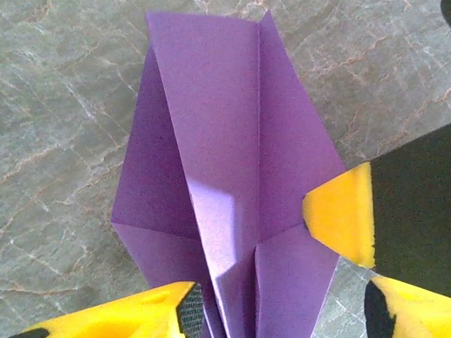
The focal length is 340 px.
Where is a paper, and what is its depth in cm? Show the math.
Location: (229, 144)
Endpoints: (119, 186), (301, 200)
Span in pixels = sqrt((301 - 119)**2 + (200 - 186)**2) = 183 px
Physical span ~ 7.8 cm
Depth = focal length * physical span / span in pixels = 340 * 7.8 / 183 = 14.5 cm
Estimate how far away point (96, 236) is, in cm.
14.4
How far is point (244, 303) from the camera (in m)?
0.13
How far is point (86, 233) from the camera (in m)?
0.14
